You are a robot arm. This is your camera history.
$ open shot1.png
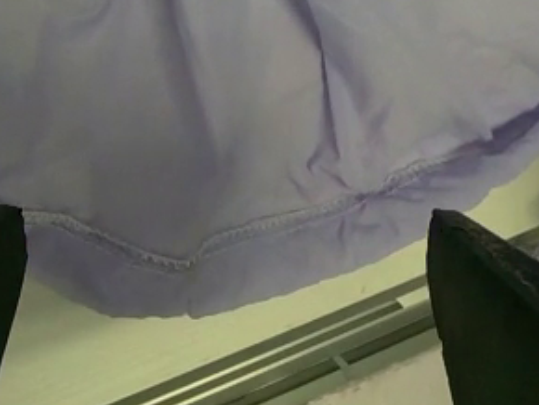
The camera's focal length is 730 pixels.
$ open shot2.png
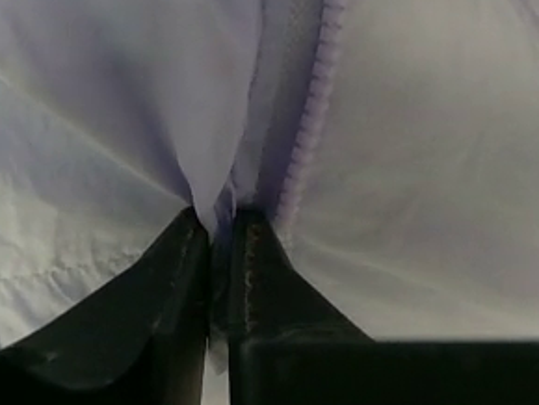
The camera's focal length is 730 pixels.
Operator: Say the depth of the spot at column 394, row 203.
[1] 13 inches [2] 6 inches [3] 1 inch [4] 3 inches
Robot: [2]
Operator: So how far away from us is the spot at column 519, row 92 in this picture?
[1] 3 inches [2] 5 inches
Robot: [2]
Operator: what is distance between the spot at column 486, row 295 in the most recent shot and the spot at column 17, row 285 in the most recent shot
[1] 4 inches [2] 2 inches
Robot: [1]
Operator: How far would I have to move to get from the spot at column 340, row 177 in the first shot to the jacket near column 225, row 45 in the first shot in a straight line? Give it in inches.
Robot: 3 inches
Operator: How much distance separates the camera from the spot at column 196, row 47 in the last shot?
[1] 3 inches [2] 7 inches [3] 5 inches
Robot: [3]
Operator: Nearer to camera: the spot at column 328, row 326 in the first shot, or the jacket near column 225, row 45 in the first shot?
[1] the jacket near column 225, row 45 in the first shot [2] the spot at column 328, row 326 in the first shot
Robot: [1]
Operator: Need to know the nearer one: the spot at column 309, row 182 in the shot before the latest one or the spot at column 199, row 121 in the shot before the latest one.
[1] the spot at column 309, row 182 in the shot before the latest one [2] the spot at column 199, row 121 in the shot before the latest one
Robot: [2]
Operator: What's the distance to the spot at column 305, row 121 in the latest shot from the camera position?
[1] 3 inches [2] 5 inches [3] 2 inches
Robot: [2]
